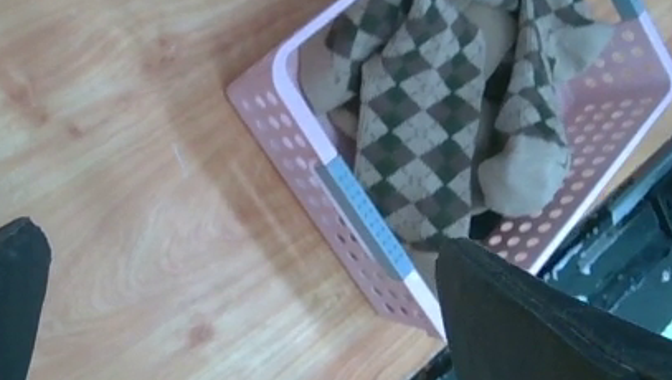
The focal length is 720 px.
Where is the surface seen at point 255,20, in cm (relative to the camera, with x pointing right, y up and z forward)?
(-5.3, 11.0, 45.8)

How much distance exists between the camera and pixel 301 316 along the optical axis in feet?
1.527

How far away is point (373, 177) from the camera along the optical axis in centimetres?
46.0

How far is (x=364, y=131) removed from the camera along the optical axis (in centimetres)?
45.8

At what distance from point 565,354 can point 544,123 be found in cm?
37.7

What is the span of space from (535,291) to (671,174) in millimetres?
636

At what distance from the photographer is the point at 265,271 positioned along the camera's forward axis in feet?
1.484

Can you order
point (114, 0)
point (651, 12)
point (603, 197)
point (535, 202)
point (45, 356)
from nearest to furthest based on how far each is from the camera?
point (45, 356) → point (114, 0) → point (535, 202) → point (603, 197) → point (651, 12)

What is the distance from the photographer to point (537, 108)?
457mm

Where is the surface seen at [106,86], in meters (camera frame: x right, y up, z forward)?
(-0.134, 0.060, 0.400)

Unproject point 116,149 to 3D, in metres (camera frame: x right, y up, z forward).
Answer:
(-0.128, 0.023, 0.401)

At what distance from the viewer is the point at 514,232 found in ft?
1.653

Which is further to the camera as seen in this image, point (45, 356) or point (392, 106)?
point (392, 106)

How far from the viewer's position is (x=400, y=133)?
45.9 cm

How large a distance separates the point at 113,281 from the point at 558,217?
290 mm

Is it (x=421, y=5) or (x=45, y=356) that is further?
(x=421, y=5)

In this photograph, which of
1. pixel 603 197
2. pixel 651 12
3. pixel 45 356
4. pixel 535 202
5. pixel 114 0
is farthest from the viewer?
pixel 651 12

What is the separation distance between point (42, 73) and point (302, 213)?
0.613 feet

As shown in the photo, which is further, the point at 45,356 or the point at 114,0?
the point at 114,0

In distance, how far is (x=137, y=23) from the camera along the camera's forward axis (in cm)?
41.3

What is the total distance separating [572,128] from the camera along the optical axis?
0.585m

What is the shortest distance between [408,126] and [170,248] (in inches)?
6.57

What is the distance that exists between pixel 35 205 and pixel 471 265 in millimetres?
307
